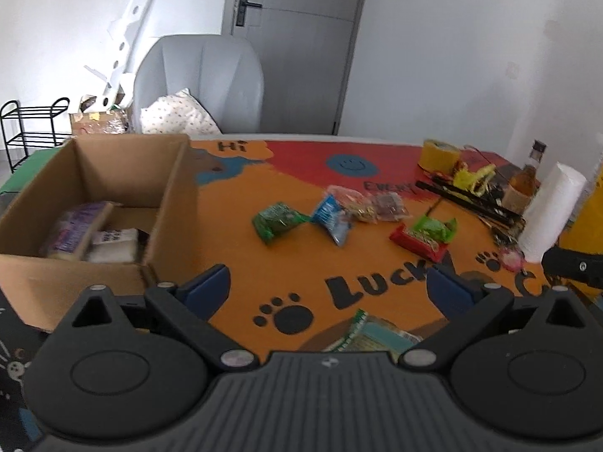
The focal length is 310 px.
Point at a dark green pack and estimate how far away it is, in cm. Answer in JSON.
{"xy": [277, 222], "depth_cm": 34.3}
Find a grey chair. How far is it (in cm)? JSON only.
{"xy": [203, 80], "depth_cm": 103.1}
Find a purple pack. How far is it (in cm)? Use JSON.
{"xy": [75, 229], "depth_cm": 22.1}
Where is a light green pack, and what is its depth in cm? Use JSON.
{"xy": [433, 227], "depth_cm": 39.3}
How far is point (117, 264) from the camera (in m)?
0.15
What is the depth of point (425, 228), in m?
0.40
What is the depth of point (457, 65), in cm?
106.2
